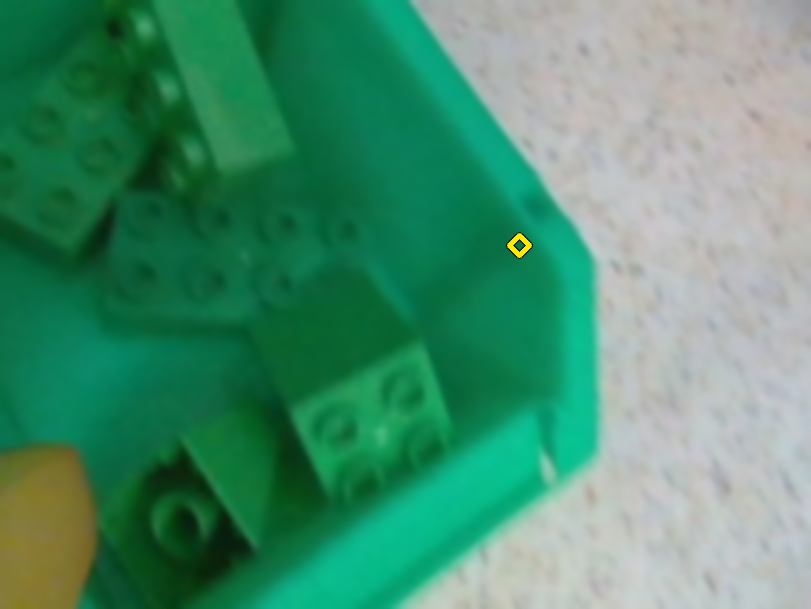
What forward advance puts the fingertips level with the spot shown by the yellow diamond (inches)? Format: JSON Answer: {"estimate_in": 3.7}
